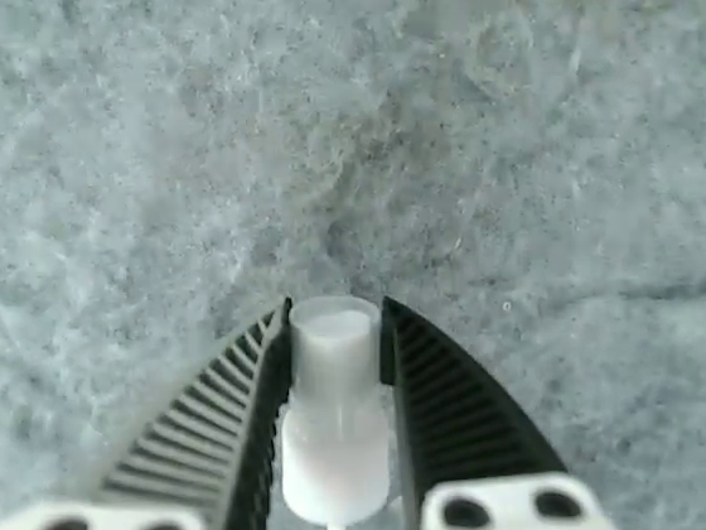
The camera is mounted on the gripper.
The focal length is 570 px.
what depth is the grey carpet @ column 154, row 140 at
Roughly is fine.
18 cm
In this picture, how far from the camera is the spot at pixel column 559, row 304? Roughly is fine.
17 cm
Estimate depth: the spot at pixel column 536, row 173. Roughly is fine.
17 cm
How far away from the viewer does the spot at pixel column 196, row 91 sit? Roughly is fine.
18 cm
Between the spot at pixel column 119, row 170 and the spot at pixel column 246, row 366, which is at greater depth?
the spot at pixel column 119, row 170
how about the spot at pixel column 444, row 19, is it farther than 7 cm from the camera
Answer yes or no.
yes
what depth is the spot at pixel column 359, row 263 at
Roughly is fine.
17 cm
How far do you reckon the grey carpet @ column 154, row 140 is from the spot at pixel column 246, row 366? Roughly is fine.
10 cm
